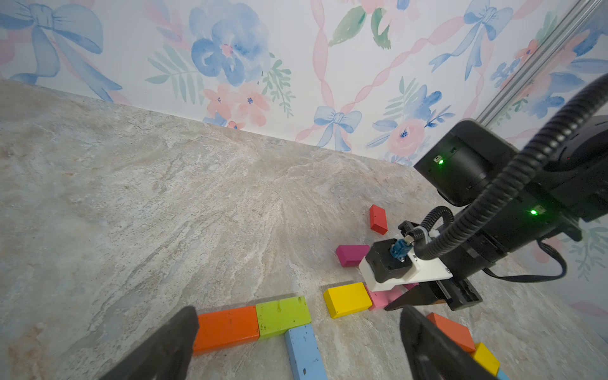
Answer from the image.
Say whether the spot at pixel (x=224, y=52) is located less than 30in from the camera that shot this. yes
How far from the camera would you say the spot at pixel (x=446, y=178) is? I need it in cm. The camera is 20.0cm from the spot at pixel (x=446, y=178).
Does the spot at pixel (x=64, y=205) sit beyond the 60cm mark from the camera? no
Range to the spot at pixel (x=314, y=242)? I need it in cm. That's 32.9cm.
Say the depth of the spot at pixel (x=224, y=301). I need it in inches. Roughly 9.0in.
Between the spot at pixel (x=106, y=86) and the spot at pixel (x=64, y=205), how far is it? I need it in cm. Around 27.3cm.
